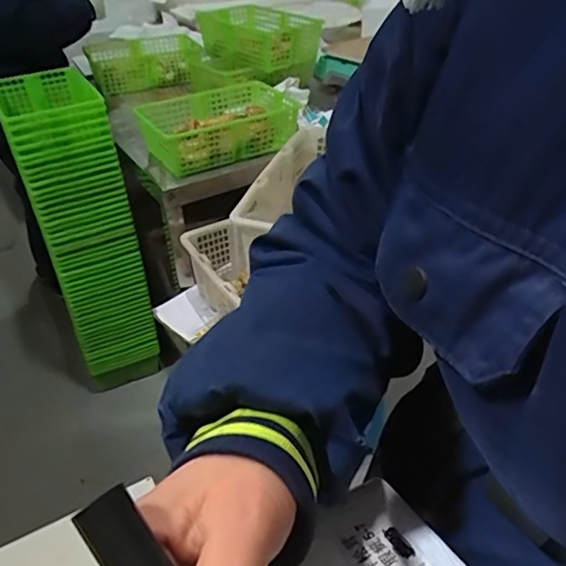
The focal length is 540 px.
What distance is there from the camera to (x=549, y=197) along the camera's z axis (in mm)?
189

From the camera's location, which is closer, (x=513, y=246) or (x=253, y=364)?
(x=513, y=246)

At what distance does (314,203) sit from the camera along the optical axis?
1.169 feet

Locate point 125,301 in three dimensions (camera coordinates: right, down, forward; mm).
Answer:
(-428, 50, 1466)

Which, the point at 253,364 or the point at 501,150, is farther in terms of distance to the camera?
the point at 253,364

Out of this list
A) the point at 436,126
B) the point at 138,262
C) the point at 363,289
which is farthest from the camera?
the point at 138,262

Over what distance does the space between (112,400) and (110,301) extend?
13.15 inches

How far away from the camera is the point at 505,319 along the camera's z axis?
197mm

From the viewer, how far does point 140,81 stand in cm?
153.2

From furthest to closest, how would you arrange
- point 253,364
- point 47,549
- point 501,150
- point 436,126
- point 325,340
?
point 47,549 → point 325,340 → point 253,364 → point 436,126 → point 501,150

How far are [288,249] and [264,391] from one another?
0.436ft

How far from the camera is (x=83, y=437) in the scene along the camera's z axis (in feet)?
4.915

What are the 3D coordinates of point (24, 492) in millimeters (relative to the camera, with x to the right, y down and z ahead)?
(-666, 539, 1394)

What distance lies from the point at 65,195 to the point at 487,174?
1.193 metres

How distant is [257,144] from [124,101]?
50.8cm

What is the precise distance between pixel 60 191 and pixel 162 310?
1.167 feet

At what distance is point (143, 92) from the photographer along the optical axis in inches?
61.27

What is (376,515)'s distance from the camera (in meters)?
0.312

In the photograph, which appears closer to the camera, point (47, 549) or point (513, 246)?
point (513, 246)

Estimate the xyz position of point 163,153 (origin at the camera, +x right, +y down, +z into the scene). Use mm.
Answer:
(-251, -272, 1137)

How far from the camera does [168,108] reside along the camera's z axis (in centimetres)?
123.2

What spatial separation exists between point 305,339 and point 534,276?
0.120 metres

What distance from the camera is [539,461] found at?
0.189 metres
